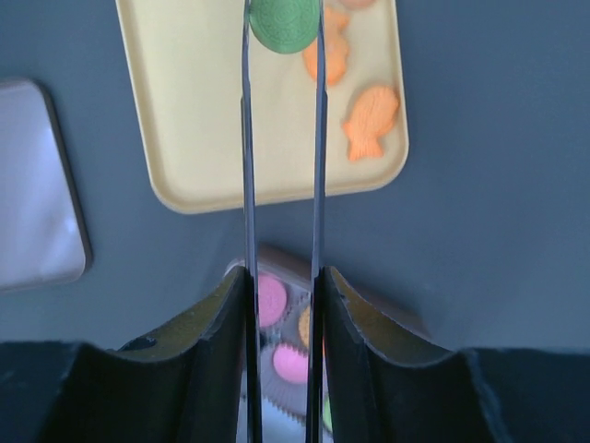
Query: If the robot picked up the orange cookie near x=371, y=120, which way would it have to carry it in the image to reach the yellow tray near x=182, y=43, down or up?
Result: up
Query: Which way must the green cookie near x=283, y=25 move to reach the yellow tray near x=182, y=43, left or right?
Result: left
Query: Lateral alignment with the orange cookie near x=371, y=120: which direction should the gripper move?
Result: right
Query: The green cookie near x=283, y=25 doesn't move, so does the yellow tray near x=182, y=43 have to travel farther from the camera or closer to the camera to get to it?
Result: closer
